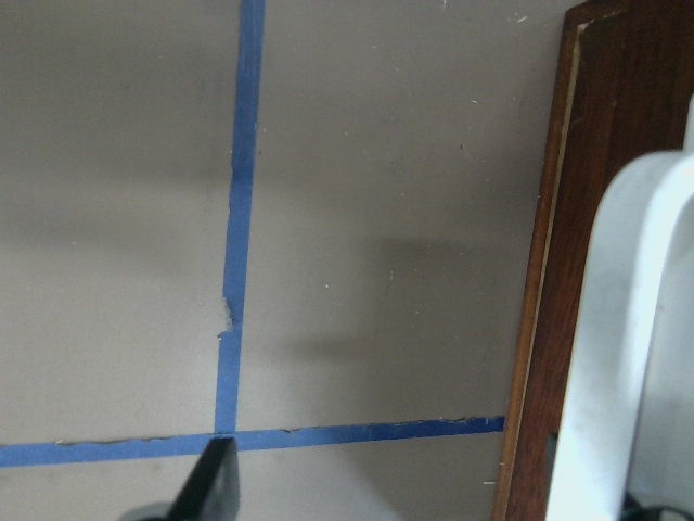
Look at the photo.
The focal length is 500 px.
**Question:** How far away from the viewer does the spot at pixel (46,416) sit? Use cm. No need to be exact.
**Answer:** Around 21 centimeters.

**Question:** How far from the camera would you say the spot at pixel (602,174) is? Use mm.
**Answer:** Around 235 millimeters.

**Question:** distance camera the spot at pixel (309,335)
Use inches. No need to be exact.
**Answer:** Around 10 inches.

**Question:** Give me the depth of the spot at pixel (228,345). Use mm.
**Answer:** Around 232 millimeters.

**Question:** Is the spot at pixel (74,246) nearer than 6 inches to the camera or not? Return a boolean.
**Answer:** False

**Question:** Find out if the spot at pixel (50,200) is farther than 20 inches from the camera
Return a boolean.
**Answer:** False

